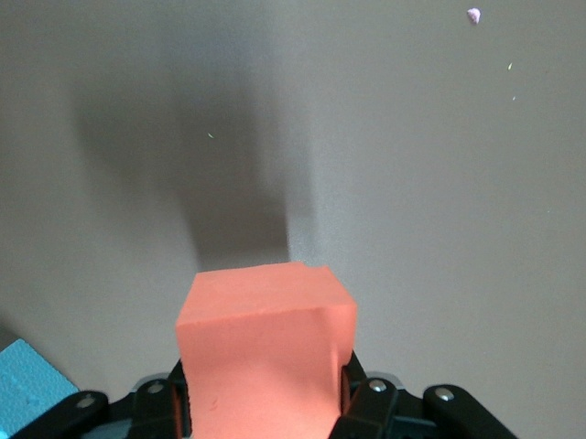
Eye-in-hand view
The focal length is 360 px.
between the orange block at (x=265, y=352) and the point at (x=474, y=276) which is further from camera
point at (x=474, y=276)
